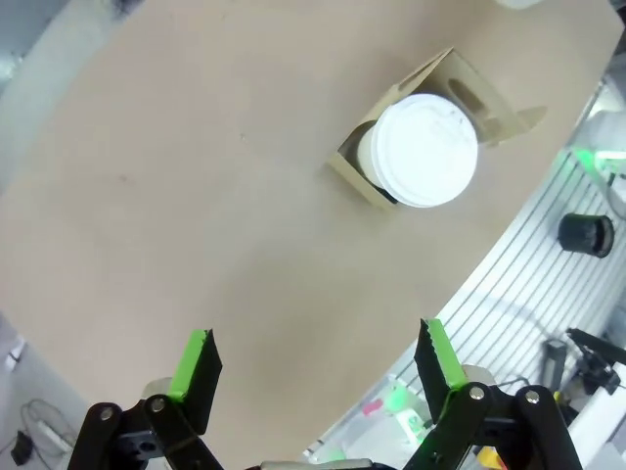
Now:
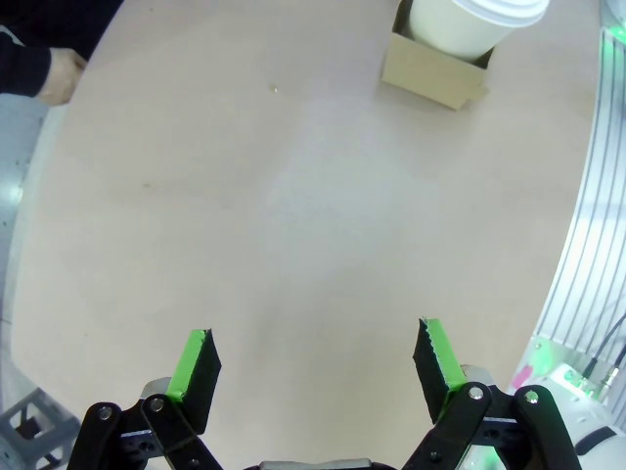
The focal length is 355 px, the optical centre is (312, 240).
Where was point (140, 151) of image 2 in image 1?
[125, 148]
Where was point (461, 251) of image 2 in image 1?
[338, 308]
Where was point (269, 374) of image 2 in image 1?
[175, 348]
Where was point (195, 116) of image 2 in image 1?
[175, 137]
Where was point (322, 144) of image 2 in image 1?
[263, 197]
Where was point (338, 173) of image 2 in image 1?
[267, 224]
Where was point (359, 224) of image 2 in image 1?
[269, 266]
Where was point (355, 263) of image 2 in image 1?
[258, 292]
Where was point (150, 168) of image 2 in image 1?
[128, 166]
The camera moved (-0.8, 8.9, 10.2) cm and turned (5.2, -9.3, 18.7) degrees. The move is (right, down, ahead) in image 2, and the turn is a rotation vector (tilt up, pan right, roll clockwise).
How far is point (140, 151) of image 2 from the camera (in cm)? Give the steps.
Match in image 1: (125, 148)
Lens distortion: too large to triangulate
Depth by eye ≈ 34.3 cm
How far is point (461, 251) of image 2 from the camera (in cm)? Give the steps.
Match in image 1: (338, 308)
Lens distortion: too large to triangulate
Depth by eye ≈ 31.8 cm
